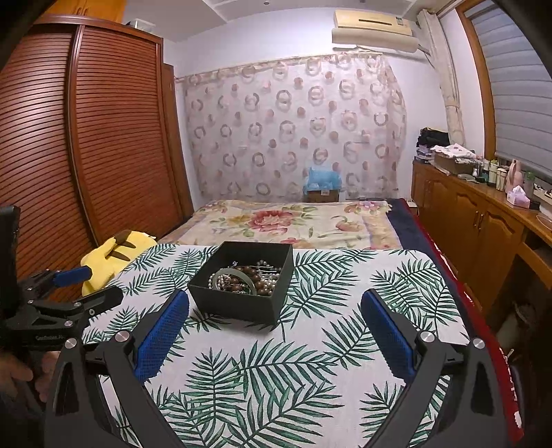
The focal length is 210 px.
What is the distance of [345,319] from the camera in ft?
0.866

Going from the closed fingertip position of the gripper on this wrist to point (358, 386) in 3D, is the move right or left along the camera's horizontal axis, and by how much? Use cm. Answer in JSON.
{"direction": "right", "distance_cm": 9.0}

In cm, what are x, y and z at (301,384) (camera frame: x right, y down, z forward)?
(2.9, 16.7, 18.8)

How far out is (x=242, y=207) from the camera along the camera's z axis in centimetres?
151.1

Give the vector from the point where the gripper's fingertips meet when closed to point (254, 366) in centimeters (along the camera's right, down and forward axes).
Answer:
(-2.5, 12.3, 8.8)

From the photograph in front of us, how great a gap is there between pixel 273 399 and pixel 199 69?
105.63 inches

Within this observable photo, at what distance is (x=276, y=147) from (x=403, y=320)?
2.169 metres

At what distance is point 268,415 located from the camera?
15.8 centimetres

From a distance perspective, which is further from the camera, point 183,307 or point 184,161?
point 184,161

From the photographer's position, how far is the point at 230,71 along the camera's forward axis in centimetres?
172.6

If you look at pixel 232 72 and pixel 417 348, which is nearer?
pixel 417 348

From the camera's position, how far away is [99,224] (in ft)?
2.470

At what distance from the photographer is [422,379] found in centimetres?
4.3

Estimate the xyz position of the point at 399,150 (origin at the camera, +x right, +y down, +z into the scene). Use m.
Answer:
(1.262, -0.829, 1.768)

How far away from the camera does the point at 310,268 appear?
0.378 metres

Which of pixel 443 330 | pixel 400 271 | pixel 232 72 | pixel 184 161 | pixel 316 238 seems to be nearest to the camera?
pixel 443 330

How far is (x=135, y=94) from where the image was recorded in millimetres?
846

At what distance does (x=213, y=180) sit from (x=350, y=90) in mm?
1774

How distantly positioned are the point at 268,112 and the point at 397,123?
1313 mm

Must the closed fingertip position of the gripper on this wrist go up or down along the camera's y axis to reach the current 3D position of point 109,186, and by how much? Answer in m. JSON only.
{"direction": "up", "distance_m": 0.266}

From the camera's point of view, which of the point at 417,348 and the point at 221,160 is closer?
the point at 417,348

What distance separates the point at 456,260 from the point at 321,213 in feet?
3.564

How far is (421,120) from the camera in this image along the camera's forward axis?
1568 millimetres

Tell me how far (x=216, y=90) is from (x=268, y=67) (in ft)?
1.961

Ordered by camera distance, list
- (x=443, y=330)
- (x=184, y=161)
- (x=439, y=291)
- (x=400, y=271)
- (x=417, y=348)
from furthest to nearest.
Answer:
(x=184, y=161) → (x=400, y=271) → (x=439, y=291) → (x=443, y=330) → (x=417, y=348)

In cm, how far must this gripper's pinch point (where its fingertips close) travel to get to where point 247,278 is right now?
21.1

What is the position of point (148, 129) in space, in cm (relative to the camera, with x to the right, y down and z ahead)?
(-78.5, -64.0, 103.2)
